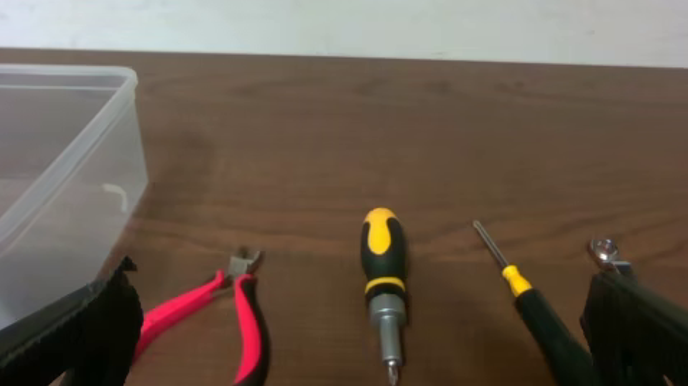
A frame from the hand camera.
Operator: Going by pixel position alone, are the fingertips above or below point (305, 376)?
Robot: In the 2D image, the fingertips are above point (305, 376).
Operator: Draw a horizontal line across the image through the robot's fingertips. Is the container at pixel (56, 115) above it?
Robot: Yes.
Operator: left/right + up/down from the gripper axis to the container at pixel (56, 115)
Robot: The alignment correction needed for the container at pixel (56, 115) in the gripper's frame is 22.1 cm left and 5.3 cm down.
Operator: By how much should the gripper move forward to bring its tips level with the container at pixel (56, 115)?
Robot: About 24.1 cm.
